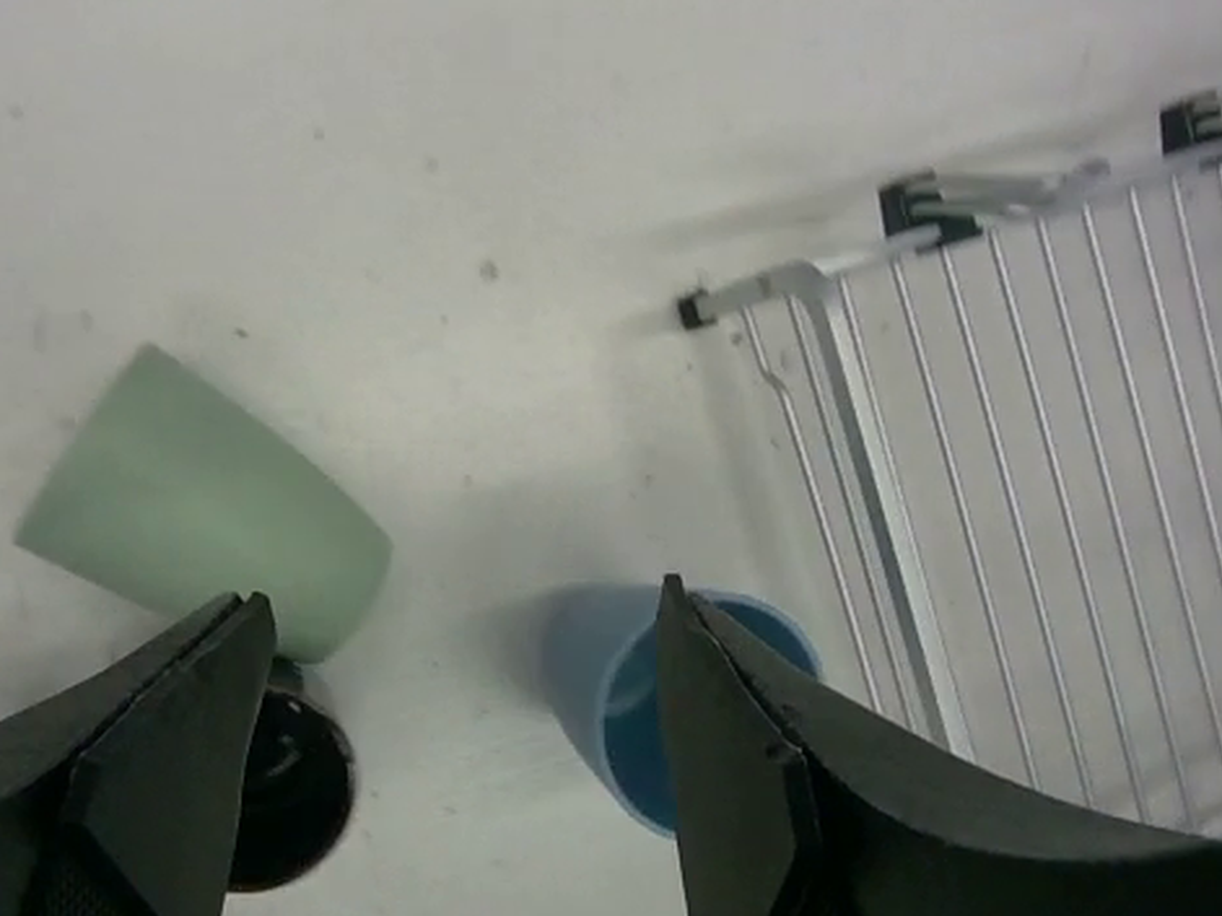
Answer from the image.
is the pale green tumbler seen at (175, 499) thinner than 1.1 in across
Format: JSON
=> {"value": false}
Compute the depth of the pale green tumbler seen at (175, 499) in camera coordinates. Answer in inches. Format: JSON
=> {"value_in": 12.0}
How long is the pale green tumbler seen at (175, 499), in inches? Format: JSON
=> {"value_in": 4.1}
